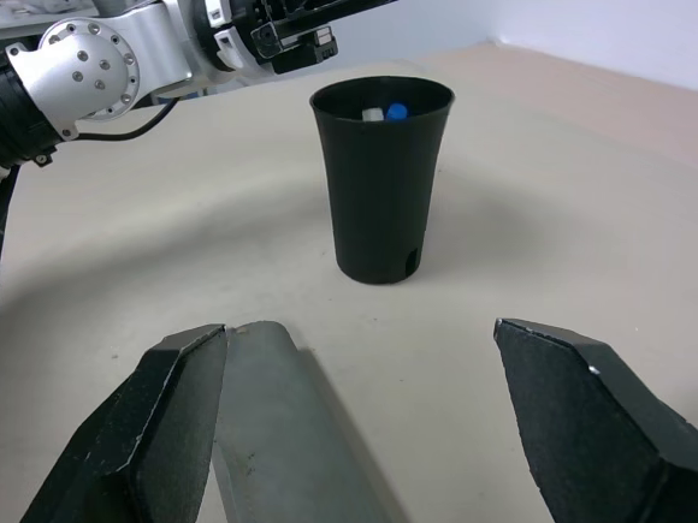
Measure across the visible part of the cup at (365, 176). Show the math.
True size ≈ 12.4 cm
Edges: (345, 273), (387, 76)
Apparent size = √((387 − 345)² + (273 − 76)²) = 201 px
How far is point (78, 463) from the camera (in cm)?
6.1
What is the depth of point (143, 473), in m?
0.062
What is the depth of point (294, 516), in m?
0.179
